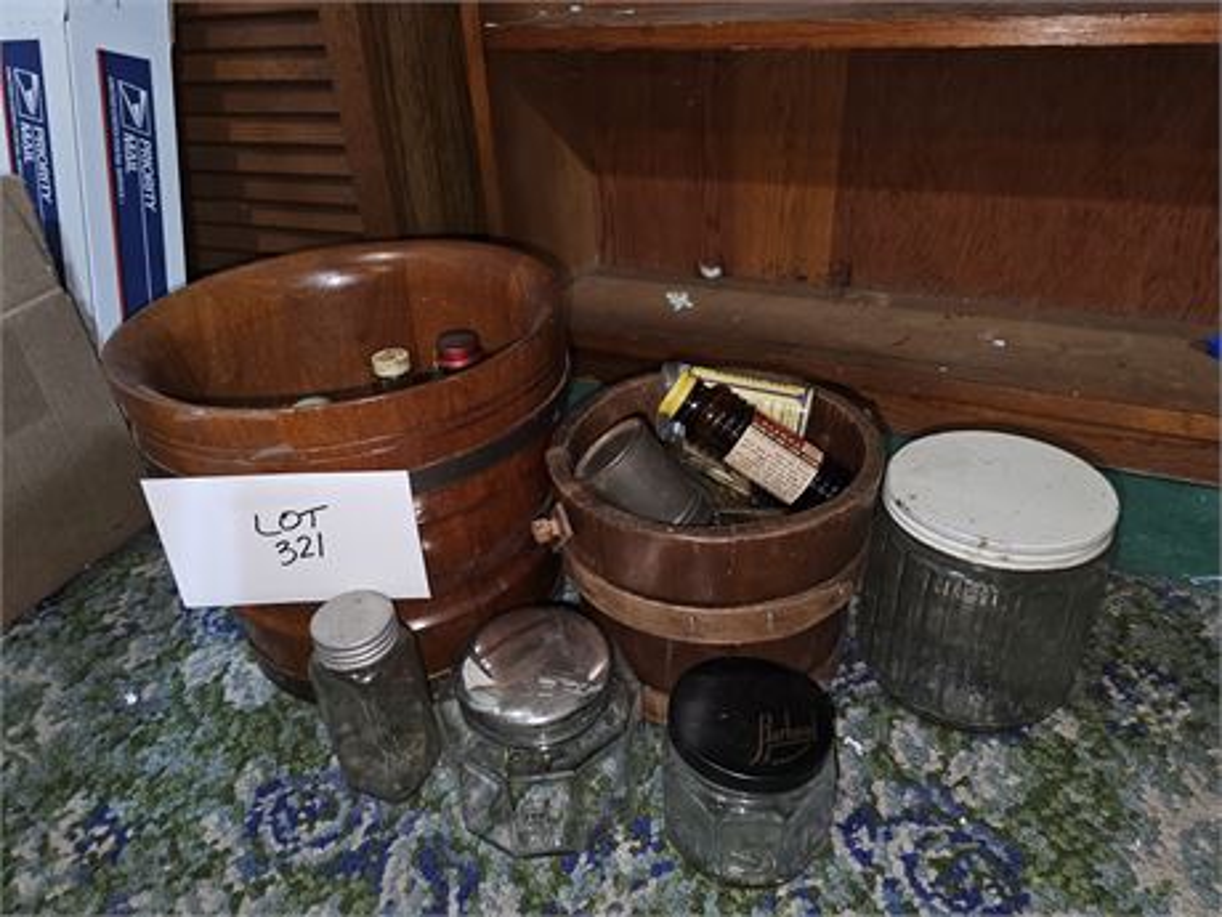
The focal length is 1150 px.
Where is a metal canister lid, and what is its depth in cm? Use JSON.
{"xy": [1000, 501], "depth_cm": 62.1}
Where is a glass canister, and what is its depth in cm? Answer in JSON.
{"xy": [984, 575], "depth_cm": 60.4}
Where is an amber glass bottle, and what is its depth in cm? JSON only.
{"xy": [753, 442], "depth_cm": 64.5}
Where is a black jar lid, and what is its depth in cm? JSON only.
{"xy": [750, 724], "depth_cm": 56.5}
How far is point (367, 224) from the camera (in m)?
0.802
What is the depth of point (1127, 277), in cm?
81.8
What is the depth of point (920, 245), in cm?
87.2
